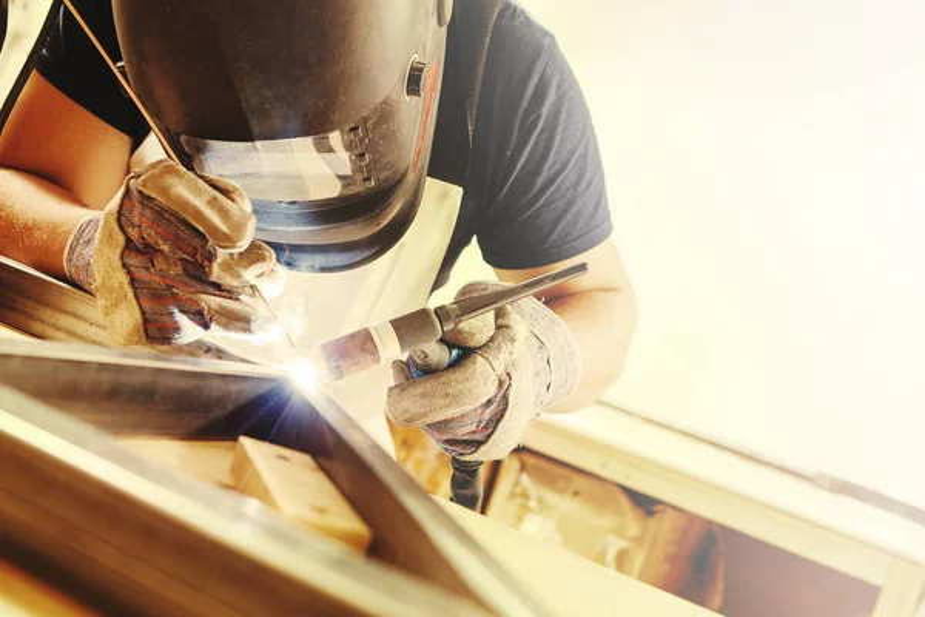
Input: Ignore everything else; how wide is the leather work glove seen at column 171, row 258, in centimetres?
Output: Around 15.3 centimetres, I'd say.
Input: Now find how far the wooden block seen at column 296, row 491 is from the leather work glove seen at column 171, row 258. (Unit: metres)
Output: Roughly 0.253 metres in a straight line.
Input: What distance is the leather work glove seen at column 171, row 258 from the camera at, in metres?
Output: Roughly 0.503 metres.
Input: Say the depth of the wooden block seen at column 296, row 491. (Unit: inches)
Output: It's about 14.2 inches away.
